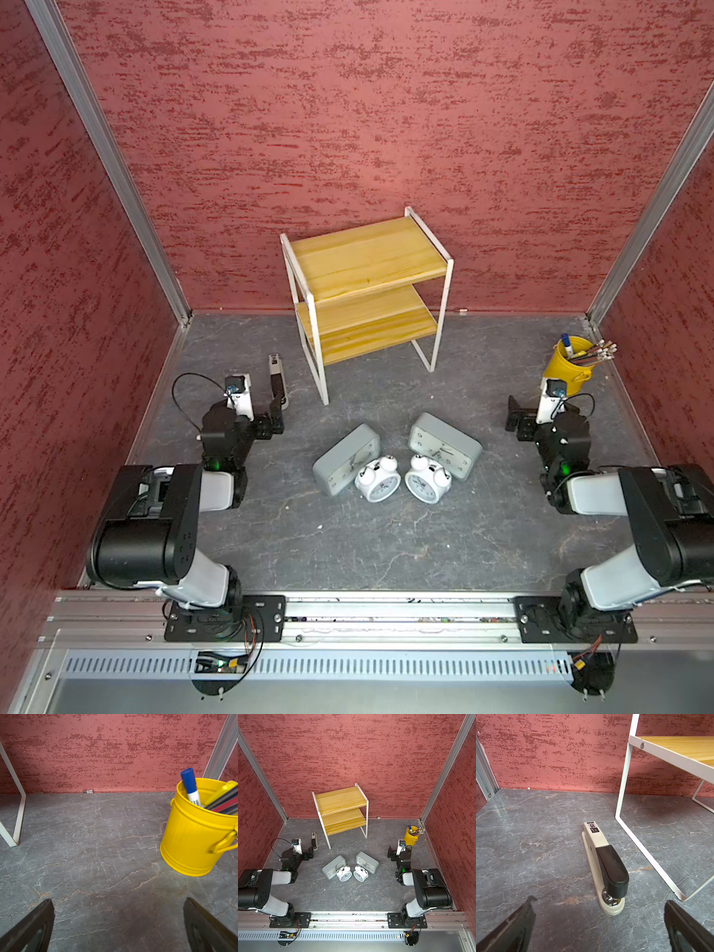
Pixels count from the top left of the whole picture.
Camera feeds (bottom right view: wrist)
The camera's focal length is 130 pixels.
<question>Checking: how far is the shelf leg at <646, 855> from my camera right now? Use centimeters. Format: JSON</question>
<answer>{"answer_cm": 25.3}</answer>
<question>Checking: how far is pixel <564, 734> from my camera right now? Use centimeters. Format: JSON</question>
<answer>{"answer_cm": 34.7}</answer>
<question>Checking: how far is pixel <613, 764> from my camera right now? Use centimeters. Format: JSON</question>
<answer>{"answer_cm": 39.7}</answer>
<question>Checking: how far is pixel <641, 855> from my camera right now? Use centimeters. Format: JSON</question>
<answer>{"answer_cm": 25.4}</answer>
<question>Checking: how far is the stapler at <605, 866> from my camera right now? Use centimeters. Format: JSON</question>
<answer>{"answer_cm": 16.4}</answer>
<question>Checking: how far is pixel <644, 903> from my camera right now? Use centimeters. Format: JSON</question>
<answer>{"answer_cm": 19.4}</answer>
